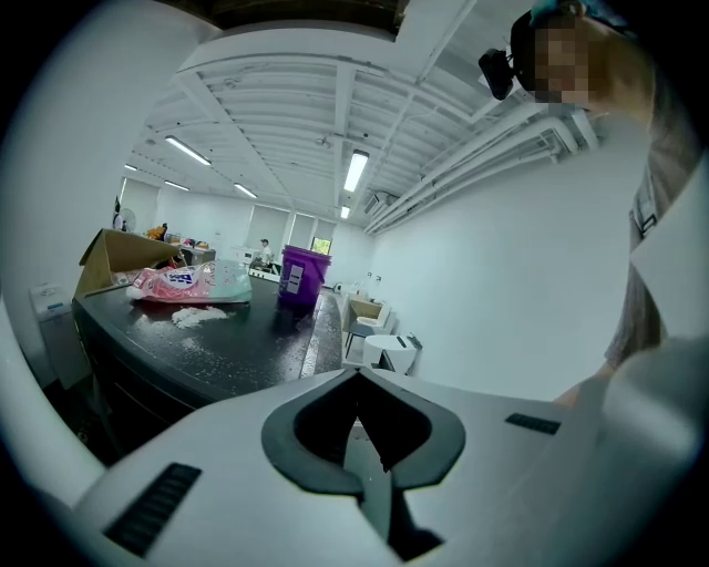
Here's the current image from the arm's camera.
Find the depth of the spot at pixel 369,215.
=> approximately 4.17 meters
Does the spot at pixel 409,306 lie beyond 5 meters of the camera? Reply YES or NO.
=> NO
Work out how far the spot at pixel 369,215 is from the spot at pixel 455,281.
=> approximately 3.16 meters
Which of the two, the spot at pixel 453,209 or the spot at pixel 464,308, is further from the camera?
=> the spot at pixel 453,209
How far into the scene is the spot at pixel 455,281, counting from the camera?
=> approximately 1.68 meters
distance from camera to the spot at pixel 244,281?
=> approximately 0.35 meters
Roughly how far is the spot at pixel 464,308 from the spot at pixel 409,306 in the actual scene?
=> approximately 1.05 meters
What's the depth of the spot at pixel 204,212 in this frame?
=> approximately 3.71 meters
